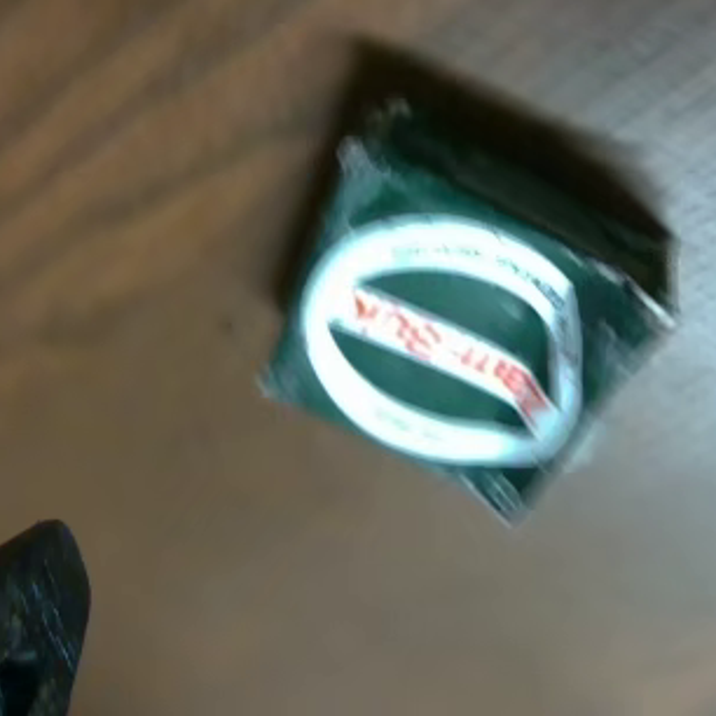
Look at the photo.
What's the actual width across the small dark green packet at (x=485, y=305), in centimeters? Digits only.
5.9

